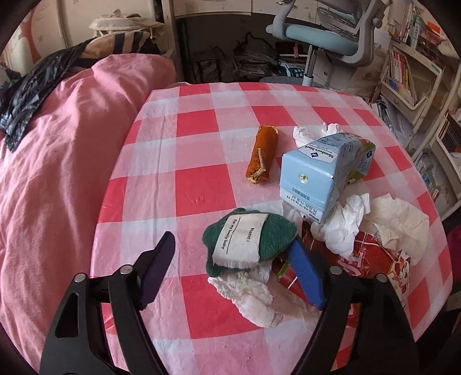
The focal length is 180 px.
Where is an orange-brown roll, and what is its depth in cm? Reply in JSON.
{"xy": [262, 154], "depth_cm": 17.7}
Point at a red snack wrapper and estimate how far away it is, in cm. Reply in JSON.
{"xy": [372, 260], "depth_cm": 9.9}
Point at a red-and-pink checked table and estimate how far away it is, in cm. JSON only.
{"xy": [196, 179], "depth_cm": 17.9}
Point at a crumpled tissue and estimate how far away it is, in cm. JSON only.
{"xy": [251, 294], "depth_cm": 10.9}
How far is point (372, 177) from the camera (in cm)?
18.3
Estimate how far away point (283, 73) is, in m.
1.129
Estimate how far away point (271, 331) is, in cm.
10.0
